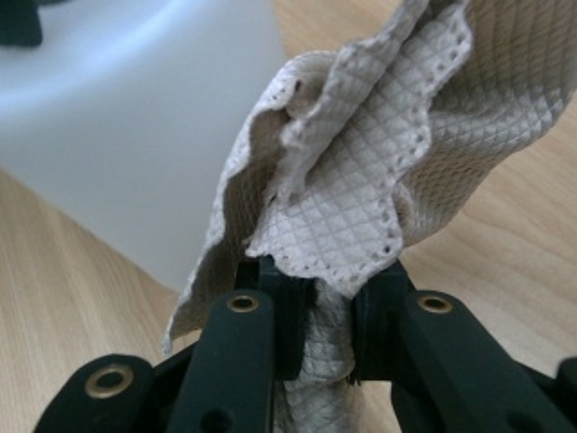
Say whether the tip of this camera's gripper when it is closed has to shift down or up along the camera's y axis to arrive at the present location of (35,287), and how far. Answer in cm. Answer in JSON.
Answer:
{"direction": "down", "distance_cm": 2.8}

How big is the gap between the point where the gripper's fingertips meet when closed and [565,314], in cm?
9.8

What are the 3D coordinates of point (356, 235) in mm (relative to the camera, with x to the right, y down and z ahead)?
(13, 4, 76)

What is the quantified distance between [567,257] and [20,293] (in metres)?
0.248

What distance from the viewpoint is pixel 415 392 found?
0.065 meters

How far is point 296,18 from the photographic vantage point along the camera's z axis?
25.1cm

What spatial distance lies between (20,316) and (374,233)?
0.195 m

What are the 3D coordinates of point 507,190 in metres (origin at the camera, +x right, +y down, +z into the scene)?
(0.092, -0.011, 0.165)

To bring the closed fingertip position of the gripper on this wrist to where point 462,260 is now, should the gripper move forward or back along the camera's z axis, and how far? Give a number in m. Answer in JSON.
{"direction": "forward", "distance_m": 0.043}

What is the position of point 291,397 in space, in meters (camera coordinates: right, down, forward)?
(0.001, 0.039, 0.084)

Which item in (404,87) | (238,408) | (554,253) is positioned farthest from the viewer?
(554,253)

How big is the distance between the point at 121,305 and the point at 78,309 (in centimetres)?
2.4

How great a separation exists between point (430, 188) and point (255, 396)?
0.066m

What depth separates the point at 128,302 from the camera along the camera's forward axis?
0.180 meters

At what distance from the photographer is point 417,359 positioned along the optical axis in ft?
0.204

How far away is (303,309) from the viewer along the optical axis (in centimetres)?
8.1

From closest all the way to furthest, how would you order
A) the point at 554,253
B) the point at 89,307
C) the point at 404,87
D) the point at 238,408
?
the point at 238,408 → the point at 404,87 → the point at 554,253 → the point at 89,307

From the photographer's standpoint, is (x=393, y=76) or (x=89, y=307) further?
(x=89, y=307)

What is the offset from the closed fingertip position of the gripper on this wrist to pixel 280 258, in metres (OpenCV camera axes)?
(-0.008, 0.000, -0.031)

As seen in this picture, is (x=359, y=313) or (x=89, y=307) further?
(x=89, y=307)

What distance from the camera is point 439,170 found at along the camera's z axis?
0.294ft

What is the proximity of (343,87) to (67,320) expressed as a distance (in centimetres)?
17.7

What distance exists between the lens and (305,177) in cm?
8.1

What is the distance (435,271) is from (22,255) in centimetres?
21.0

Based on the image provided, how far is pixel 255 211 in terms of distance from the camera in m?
0.088

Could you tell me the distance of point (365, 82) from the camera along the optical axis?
70mm

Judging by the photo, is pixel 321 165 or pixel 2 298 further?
pixel 2 298
